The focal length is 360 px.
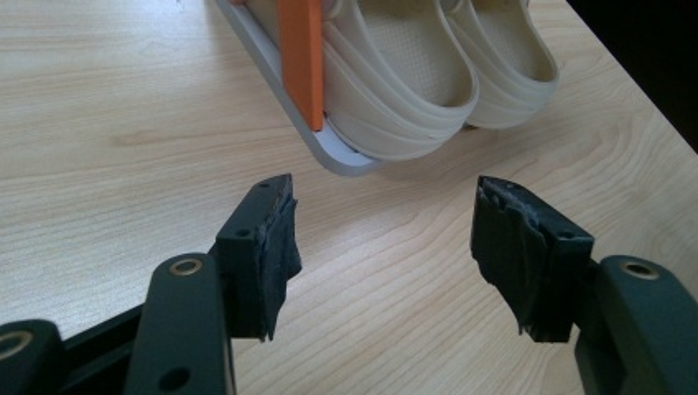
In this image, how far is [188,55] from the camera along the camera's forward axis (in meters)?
0.217

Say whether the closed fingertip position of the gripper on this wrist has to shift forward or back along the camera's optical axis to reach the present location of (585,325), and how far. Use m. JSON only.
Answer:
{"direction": "back", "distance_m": 0.041}

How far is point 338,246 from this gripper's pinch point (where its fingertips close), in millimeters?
90

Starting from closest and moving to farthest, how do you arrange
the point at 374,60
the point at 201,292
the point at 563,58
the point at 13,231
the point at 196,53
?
the point at 201,292 → the point at 13,231 → the point at 374,60 → the point at 196,53 → the point at 563,58

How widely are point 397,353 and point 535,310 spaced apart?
0.403ft

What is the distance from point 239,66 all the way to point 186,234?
0.389 ft

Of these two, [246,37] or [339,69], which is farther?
[246,37]

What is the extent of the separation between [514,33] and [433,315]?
0.763ft

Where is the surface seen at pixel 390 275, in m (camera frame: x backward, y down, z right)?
(-0.205, 0.045, 0.024)

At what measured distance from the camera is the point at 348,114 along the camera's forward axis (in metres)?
0.207

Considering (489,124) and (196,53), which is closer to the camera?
(196,53)

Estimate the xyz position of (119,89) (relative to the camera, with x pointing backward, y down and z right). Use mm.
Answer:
(-189, -58, -123)

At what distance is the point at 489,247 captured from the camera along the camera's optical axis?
0.320 feet

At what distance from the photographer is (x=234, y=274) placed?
7.3 cm

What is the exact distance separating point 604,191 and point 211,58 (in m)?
0.363

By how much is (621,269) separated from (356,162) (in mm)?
162

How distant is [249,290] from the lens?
7.4 centimetres

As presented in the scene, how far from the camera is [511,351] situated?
215 millimetres

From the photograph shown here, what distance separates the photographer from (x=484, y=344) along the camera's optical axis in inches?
8.23

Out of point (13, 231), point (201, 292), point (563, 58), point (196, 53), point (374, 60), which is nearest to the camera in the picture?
point (201, 292)

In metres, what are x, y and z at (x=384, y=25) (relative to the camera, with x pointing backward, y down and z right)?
(-0.240, -0.116, 0.024)

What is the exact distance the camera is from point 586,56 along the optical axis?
1.586 ft

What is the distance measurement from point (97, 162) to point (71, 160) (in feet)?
0.034

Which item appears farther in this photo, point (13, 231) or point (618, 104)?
point (618, 104)

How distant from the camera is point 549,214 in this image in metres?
0.080

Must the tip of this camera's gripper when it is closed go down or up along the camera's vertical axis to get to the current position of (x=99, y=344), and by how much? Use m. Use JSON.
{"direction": "down", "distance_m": 0.018}

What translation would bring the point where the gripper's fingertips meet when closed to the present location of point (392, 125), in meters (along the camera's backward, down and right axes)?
(-0.083, -0.047, 0.014)
